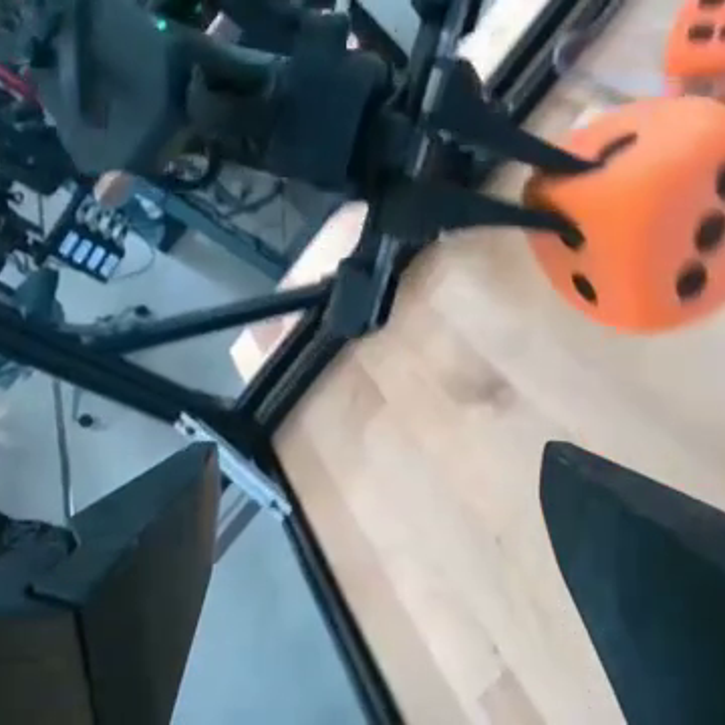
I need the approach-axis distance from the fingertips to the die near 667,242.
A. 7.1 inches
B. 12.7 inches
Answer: A. 7.1 inches
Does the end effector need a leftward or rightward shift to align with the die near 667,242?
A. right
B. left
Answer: A. right
